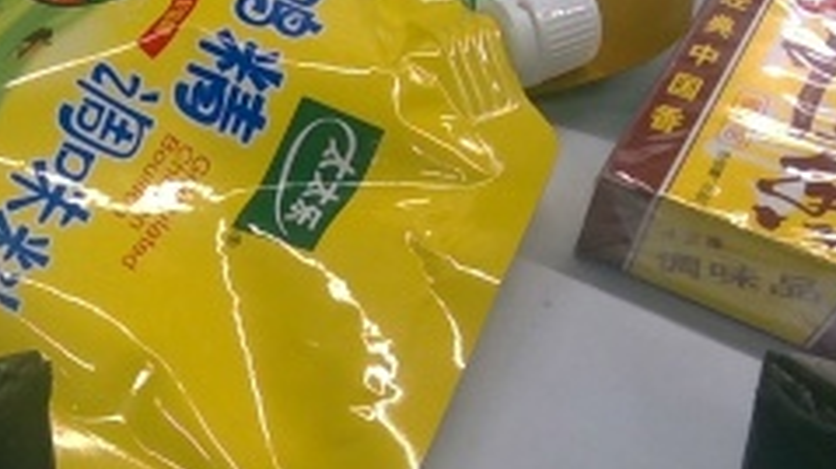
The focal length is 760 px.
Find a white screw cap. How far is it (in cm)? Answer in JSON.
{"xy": [543, 12], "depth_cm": 16.2}
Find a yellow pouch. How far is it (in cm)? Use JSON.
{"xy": [169, 215], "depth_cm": 15.5}
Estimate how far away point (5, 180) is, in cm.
15.7
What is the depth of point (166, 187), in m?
0.16
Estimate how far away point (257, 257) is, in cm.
15.0
